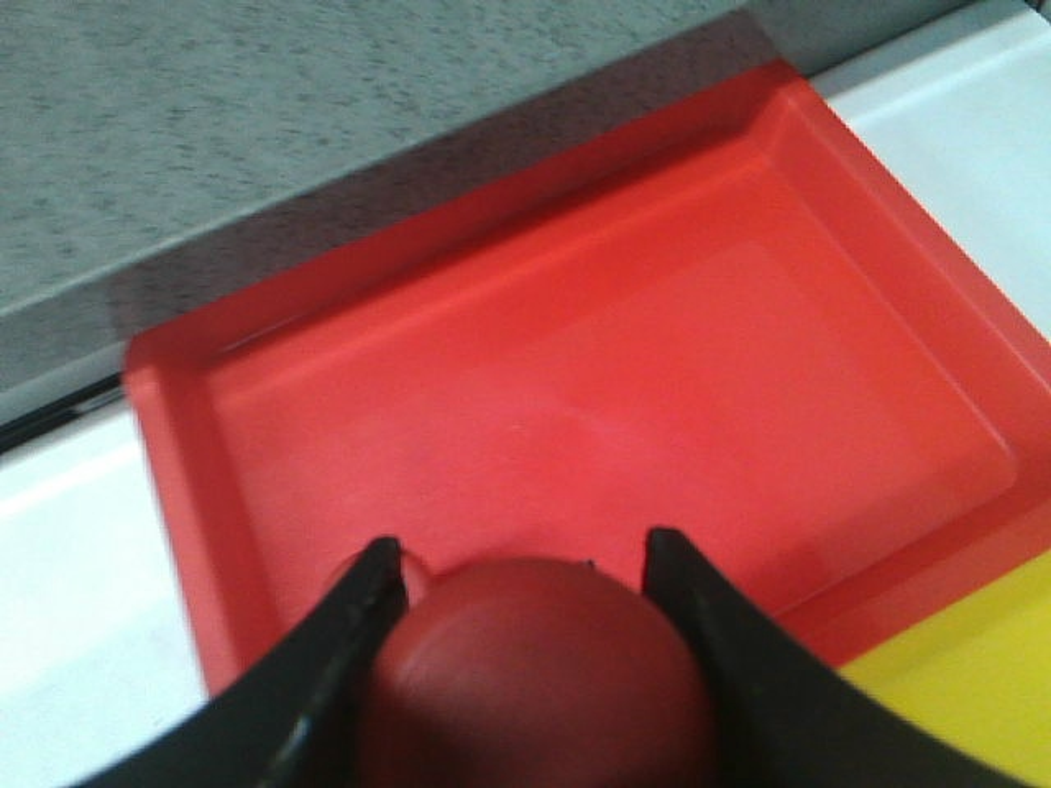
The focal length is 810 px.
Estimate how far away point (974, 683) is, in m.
0.29
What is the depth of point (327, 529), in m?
0.34
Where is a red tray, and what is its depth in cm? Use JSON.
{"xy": [698, 324], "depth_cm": 36.1}
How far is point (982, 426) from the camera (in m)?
0.33
